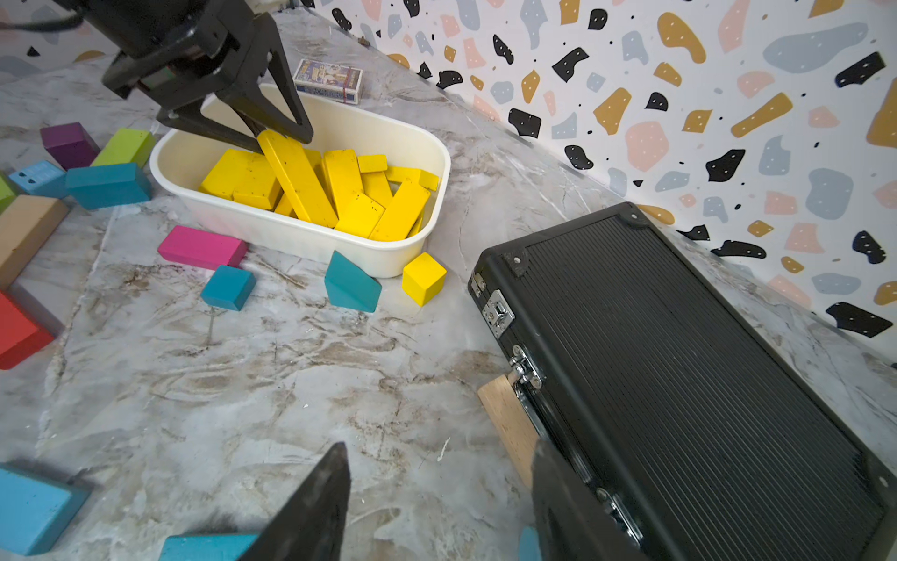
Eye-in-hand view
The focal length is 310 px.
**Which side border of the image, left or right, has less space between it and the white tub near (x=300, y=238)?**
Left.

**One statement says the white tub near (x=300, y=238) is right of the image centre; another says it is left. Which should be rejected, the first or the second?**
The first.

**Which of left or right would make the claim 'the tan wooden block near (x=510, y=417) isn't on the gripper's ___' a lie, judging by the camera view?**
Right.

